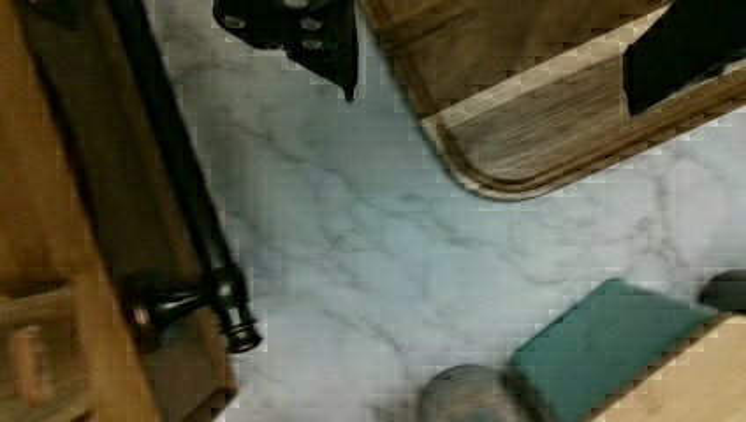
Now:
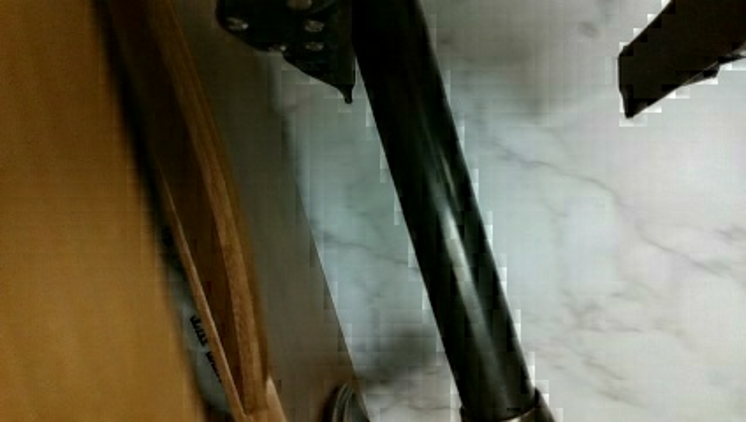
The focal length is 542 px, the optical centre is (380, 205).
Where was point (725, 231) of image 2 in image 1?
[404, 194]
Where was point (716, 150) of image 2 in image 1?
[396, 151]
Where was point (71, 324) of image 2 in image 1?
[43, 206]
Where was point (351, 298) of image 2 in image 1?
hidden
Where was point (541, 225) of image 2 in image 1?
[307, 193]
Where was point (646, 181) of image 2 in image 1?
[361, 169]
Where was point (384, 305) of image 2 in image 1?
hidden
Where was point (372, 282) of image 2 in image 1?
hidden
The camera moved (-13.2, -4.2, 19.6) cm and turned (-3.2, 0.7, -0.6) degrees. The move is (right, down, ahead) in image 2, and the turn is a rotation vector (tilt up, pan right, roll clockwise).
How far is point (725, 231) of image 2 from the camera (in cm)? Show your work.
In image 1: (404, 194)
Lens distortion: small
Without the rotation = (404, 194) rotated by (3.2, -0.7, 0.6) degrees = (398, 164)
Parallax in x = 398 - 725 = -327 px
Pixels from centre = 398 - 380 = 18 px
Depth = (focal length * move right - pixels from centre * move ahead) / parallax = (542 * (-13.2) - 18 * 19.6) / (-327) = (-7154.4 - 352.8) / (-327) = -7507.2 / (-327) = 23.0 cm
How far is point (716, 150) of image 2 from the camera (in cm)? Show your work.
In image 1: (396, 151)
Lens distortion: small
Without the rotation = (396, 151) rotated by (3.2, -0.7, 0.6) degrees = (390, 120)
Parallax in x = 390 - 716 = -326 px
Pixels from centre = 390 - 380 = 10 px
Depth = (focal length * move right - pixels from centre * move ahead) / parallax = (542 * (-13.2) - 10 * 19.6) / (-326) = (-7154.4 - 196) / (-326) = -7350.4 / (-326) = 22.5 cm
